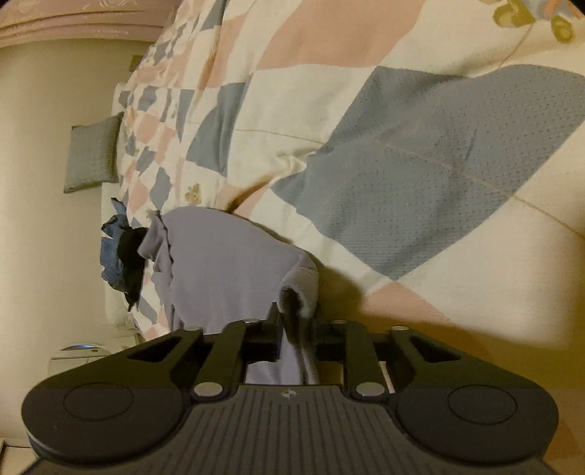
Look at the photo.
- Okay, the point at x=320, y=108 versus the point at x=454, y=116: which one's closer to the camera?
= point at x=454, y=116
- Can you see whether the point at x=329, y=211 or the point at x=86, y=288 is farther from the camera?
= point at x=86, y=288
- Give me the range from the camera to the point at x=97, y=152. (Unit: centimetres) Number only.
= 113.8
- the depth at the point at x=401, y=77 in centimetres? Number only.
= 12.2
- Estimate how far the point at x=401, y=77 lies from the point at x=86, y=288 in the physical scene. (Unit: centimetres) Number only.
= 173.7
- Compute the depth of the point at x=392, y=279 in camera coordinates. (Unit: centimetres) Number only.
= 12.8
- distance from the point at x=392, y=279 to the point at x=454, y=116 in centimetres? Number only.
= 8.6
